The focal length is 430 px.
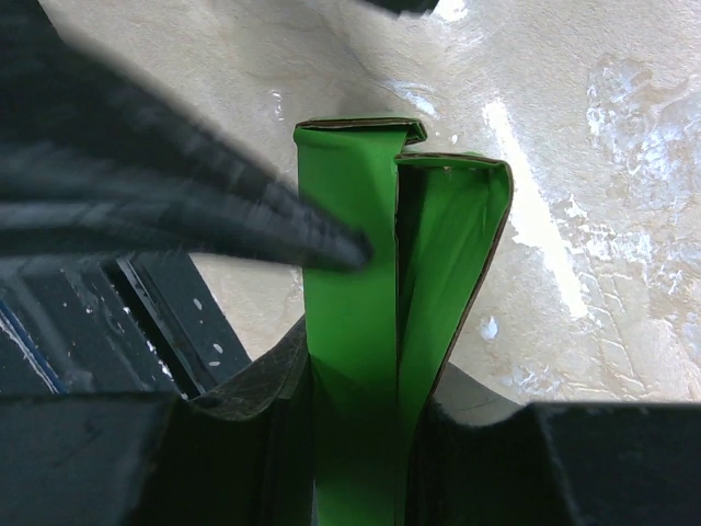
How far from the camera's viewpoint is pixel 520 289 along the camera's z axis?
17.8 cm

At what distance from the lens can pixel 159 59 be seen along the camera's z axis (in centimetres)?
17.4

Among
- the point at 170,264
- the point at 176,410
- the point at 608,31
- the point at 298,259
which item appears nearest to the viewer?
the point at 176,410

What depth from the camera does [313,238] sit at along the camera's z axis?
6.8cm

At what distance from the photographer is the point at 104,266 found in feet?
0.670

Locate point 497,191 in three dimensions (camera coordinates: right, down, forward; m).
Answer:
(0.022, -0.012, 0.068)

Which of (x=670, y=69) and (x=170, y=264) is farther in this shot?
(x=170, y=264)

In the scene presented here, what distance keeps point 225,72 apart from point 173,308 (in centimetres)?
11.4

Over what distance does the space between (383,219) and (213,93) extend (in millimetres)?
130

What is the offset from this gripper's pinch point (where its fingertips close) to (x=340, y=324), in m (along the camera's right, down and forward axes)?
(-0.003, -0.006, -0.057)

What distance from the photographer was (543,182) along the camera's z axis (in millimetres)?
166

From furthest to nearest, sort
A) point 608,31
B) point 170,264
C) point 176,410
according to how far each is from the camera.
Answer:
1. point 170,264
2. point 608,31
3. point 176,410

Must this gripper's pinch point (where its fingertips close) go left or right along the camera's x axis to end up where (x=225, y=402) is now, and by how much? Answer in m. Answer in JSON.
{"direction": "left", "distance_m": 0.021}

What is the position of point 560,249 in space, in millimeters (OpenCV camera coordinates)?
(80, -8, 172)

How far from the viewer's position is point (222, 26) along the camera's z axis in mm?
167

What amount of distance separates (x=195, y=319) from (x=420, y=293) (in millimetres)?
168

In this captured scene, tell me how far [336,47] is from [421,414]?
0.473 feet

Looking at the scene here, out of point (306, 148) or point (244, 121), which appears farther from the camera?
point (244, 121)

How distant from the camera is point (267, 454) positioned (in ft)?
0.192

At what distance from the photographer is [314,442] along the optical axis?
102 millimetres

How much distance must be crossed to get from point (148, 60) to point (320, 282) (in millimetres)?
145

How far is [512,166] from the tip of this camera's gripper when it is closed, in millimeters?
85

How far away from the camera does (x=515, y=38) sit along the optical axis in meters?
0.154

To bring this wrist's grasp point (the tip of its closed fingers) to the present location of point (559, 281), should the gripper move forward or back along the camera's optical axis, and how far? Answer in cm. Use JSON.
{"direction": "forward", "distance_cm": 2.6}

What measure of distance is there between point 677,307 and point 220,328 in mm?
206

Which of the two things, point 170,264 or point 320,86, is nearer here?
point 320,86

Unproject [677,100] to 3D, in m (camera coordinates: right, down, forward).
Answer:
(0.113, -0.060, 0.152)
